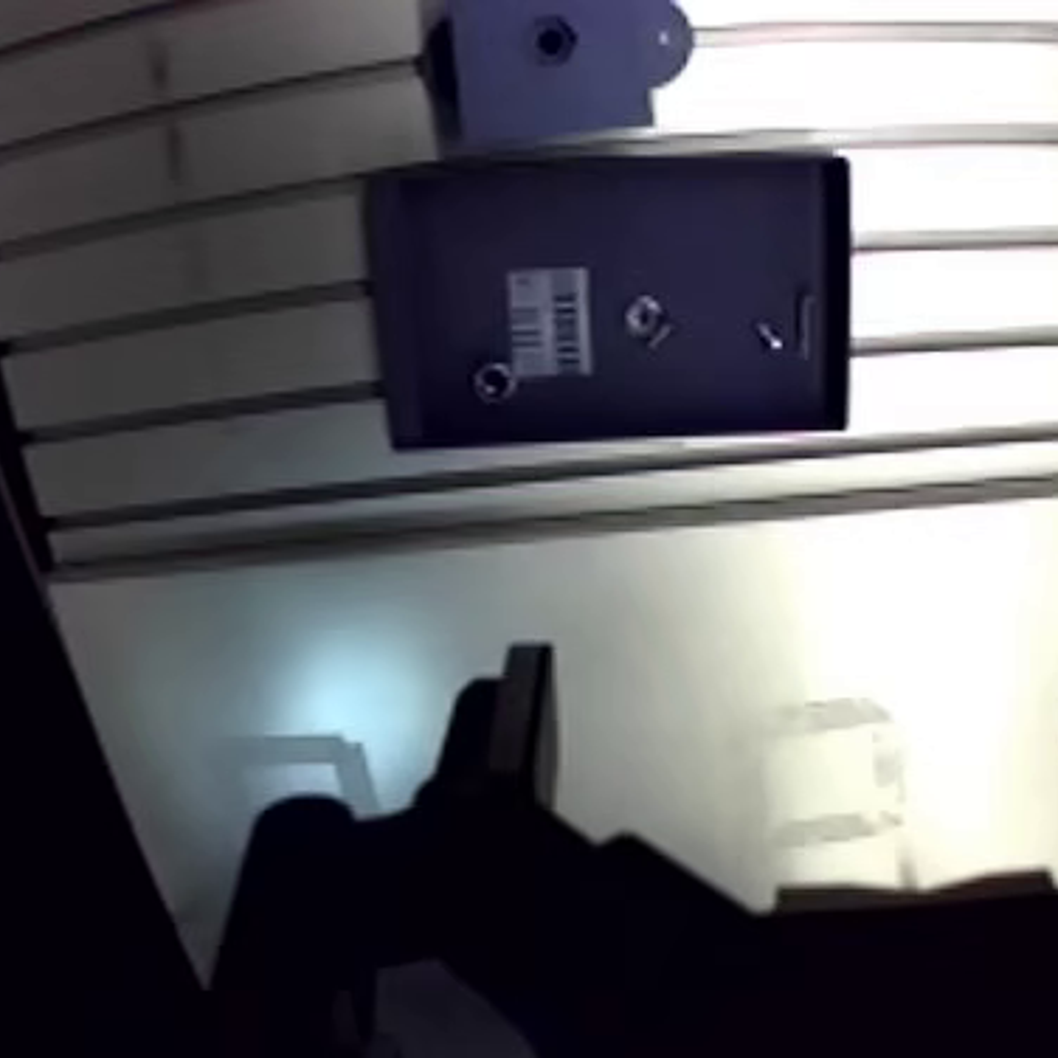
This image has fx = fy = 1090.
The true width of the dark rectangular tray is 0.129 metres.
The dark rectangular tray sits 0.473 metres from the camera.
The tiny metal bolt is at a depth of 0.487 metres.
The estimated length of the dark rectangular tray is 0.211 metres.
